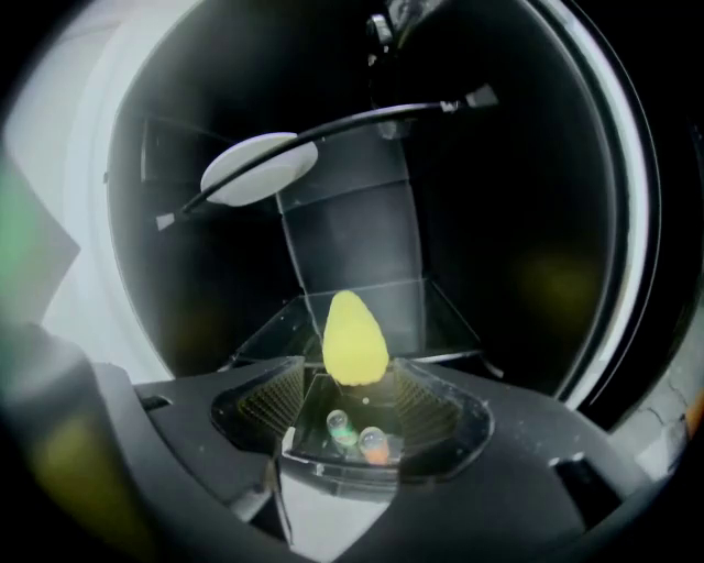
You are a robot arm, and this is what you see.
Query: Work out how far pixel (x=345, y=195) is from the camera's viewpoint. (in mm) Number only.
Result: 312
Query: Work out how far pixel (x=266, y=306) is from the camera's viewpoint. (in mm) Number only.
Result: 286
Query: Work out how far pixel (x=329, y=163) is from the camera's viewpoint. (in mm) Number only.
Result: 295
Query: Work out how far pixel (x=364, y=191) is from the camera's viewpoint. (in mm) Number only.
Result: 303
Query: Work out how far pixel (x=373, y=220) is from the camera's viewpoint. (in mm) Number only.
Result: 317
